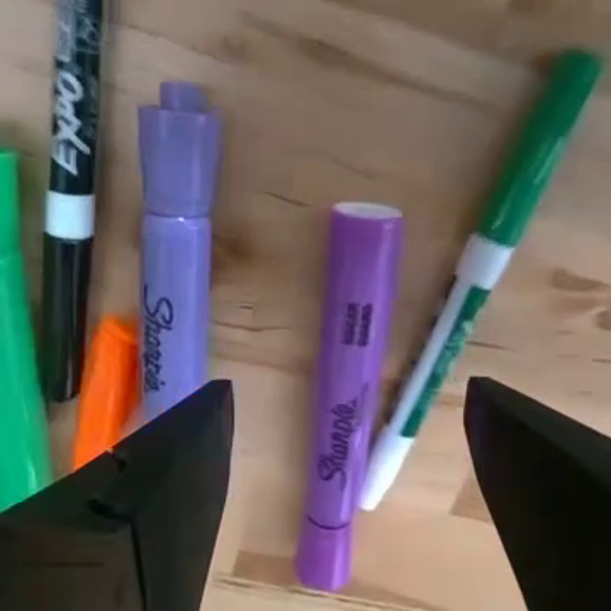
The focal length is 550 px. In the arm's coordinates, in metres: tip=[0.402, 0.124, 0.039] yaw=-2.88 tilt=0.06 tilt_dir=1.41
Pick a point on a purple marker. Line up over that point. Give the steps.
Purple marker: at (367, 223)
Going straight down, the gripper lands at: (351, 329)
Gap right in the image ~ 0.003 m
Gap up in the image ~ 0.027 m
Image right, in the arm's axes = (cos(yaw), sin(yaw)) = (cos(-2.88), sin(-2.88)) = (-0.966, -0.259)
Image up, in the arm's axes = (-sin(yaw), cos(yaw)) = (0.259, -0.966)
Move = gap right * image right + gap up * image up = 0.003 * (-0.966, -0.259) + 0.027 * (0.259, -0.966) = (0.004, -0.027) m
New position = tip + move = (0.402, 0.124) + (0.004, -0.027) = (0.406, 0.097) m
Length of the move = sqrt(0.004**2 + (-0.027)**2) = 0.027 m
Lined up to begin with (within 0.02 m)? 0.027 >= 0.02, so no
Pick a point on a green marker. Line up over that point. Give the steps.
Green marker: at (577, 67)
Going straight down, the gripper lands at: (351, 329)
Gap right in the image ~ 0.050 m
Gap up in the image ~ 0.061 m
Image right, in the arm's axes = (cos(yaw), sin(yaw)) = (cos(-2.88), sin(-2.88)) = (-0.966, -0.259)
Image up, in the arm's axes = (-sin(yaw), cos(yaw)) = (0.259, -0.966)
Move = gap right * image right + gap up * image up = 0.050 * (-0.966, -0.259) + 0.061 * (0.259, -0.966) = (-0.033, -0.072) m
New position = tip + move = (0.402, 0.124) + (-0.033, -0.072) = (0.369, 0.052) m
Length of the move = sqrt((-0.033)**2 + (-0.072)**2) = 0.079 m
Lined up to begin with (within 0.02 m)? 0.079 >= 0.02, so no
